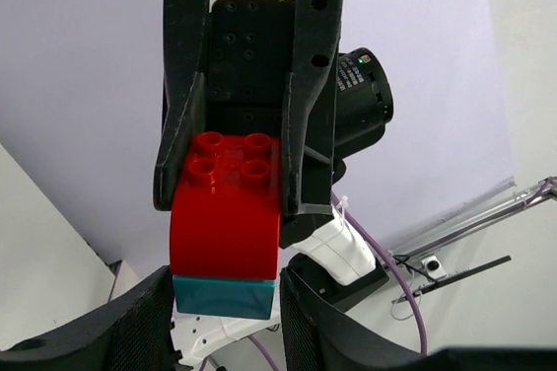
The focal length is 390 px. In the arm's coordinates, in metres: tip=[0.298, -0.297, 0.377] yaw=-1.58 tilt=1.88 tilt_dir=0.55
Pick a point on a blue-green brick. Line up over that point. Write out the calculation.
Blue-green brick: at (222, 296)
Going straight down, the gripper lands: left of the picture
Offset right in the picture ≈ -0.003 m
Offset up in the picture ≈ -0.028 m
Picture right, in the arm's axes = (cos(yaw), sin(yaw)) = (cos(-1.58), sin(-1.58)) = (-0.009, -1.000)
Picture up, in the arm's axes = (-sin(yaw), cos(yaw)) = (1.000, -0.009)
Move = offset right × picture right + offset up × picture up = -0.003 × (-0.009, -1.000) + (-0.028) × (1.000, -0.009) = (-0.028, 0.003) m
Goal = tip + move = (0.298, -0.297) + (-0.028, 0.003) = (0.270, -0.294) m
Distance to move = √((-0.028)² + 0.003²) = 0.028 m
Lined up already (within 0.02 m)? 0.028 ≥ 0.02, so no
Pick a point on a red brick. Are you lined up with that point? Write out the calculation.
Red brick: at (224, 225)
Going straight down, the gripper lands: left of the picture
Offset right in the picture ≈ -0.024 m (as if seen from straight overhead; perspective puts the point's pixel right of the landing spot)
Offset up in the picture ≈ -0.034 m
Picture right, in the arm's axes = (cos(yaw), sin(yaw)) = (cos(-1.58), sin(-1.58)) = (-0.009, -1.000)
Picture up, in the arm's axes = (-sin(yaw), cos(yaw)) = (1.000, -0.009)
Move = offset right × picture right + offset up × picture up = -0.024 × (-0.009, -1.000) + (-0.034) × (1.000, -0.009) = (-0.034, 0.024) m
Goal = tip + move = (0.298, -0.297) + (-0.034, 0.024) = (0.264, -0.273) m
Distance to move = √((-0.034)² + 0.024²) = 0.042 m
Lined up (within 0.02 m)? 0.042 ≥ 0.02, so no
